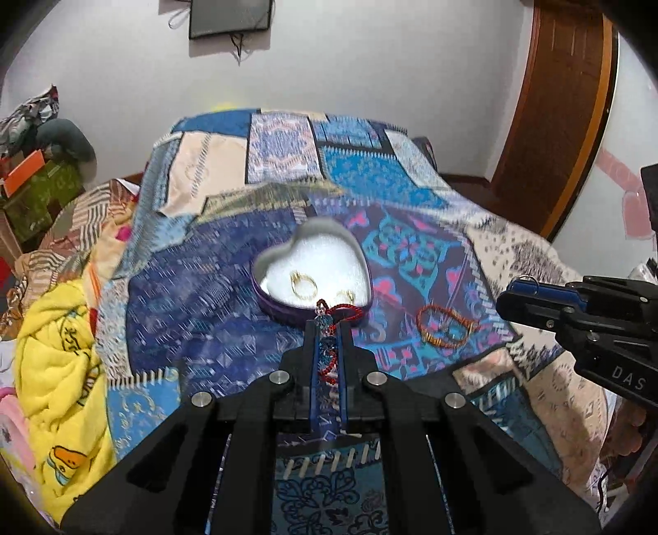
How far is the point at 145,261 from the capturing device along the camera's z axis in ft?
0.749

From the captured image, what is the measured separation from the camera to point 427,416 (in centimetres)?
6.2

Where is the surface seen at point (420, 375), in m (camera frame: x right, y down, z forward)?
(0.075, 0.092, 0.186)

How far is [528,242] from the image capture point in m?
0.301

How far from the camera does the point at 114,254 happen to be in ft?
1.033

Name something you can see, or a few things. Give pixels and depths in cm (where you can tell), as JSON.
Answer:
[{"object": "orange braided bracelet", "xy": [444, 327]}, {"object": "purple heart-shaped tin", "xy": [272, 303], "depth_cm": 18.7}, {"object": "yellow blanket", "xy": [54, 350]}, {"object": "wooden door", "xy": [555, 107]}]

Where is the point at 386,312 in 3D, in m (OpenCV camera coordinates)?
(0.052, 0.043, 0.224)

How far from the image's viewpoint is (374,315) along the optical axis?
223 millimetres

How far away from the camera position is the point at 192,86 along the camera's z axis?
0.905 m

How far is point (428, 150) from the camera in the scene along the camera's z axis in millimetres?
1402

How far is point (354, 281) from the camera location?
21.0 cm

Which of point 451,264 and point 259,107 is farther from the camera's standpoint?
point 259,107

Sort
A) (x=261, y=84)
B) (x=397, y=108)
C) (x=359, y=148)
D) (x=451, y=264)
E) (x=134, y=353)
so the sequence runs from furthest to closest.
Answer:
1. (x=397, y=108)
2. (x=261, y=84)
3. (x=359, y=148)
4. (x=451, y=264)
5. (x=134, y=353)

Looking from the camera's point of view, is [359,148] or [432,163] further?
[432,163]

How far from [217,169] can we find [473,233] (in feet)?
1.621

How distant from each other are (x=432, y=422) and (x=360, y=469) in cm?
10.5

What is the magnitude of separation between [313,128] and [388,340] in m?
0.611

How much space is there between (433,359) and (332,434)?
0.112 meters
